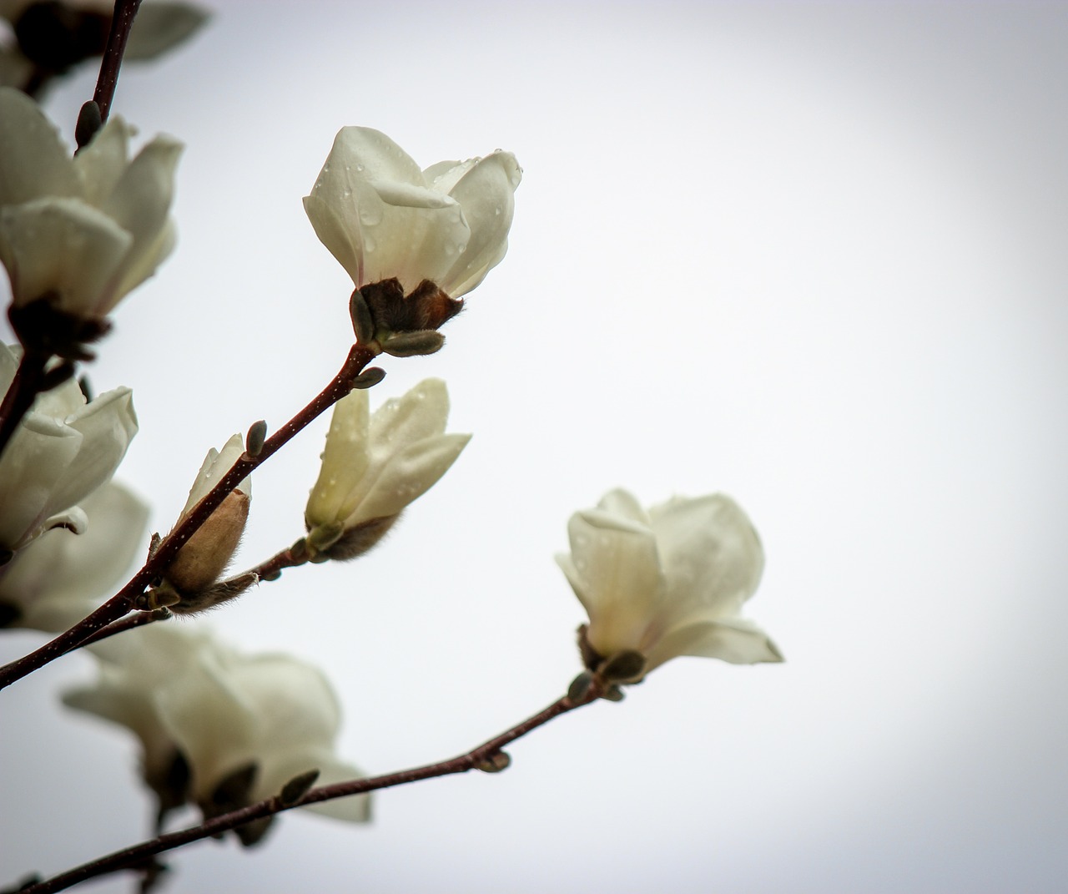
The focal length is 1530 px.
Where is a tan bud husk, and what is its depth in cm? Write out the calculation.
Pixel: (209, 546)
Edge pixels: (178, 591), (247, 495)
Apparent span = √((247 - 178)² + (591 - 495)²) = 118 px
True span ≈ 3.6 cm
Distance from the camera = focal length · true span / apparent span = 1530 · 3.6 / 118 = 46.7 cm
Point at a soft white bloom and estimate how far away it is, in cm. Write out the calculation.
Pixel: (220, 717)
Edge pixels: (92, 649), (361, 775)
Apparent span = √((361 - 92)² + (775 - 649)²) = 297 px
True span ≈ 12.2 cm
Distance from the camera = focal length · true span / apparent span = 1530 · 12.2 / 297 = 62.8 cm
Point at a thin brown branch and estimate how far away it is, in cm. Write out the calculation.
Pixel: (309, 799)
Edge pixels: (27, 893), (599, 696)
Apparent span = √((599 - 27)² + (893 - 696)²) = 605 px
True span ≈ 19.4 cm
Distance from the camera = focal length · true span / apparent span = 1530 · 19.4 / 605 = 49.1 cm
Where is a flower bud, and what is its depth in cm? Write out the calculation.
Pixel: (663, 584)
Edge pixels: (567, 578), (755, 588)
Apparent span = √((755 - 567)² + (588 - 578)²) = 188 px
True span ≈ 6.6 cm
Distance from the camera = focal length · true span / apparent span = 1530 · 6.6 / 188 = 53.7 cm
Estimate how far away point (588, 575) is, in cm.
53.7
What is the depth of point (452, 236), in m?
0.46
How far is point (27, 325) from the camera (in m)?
0.41
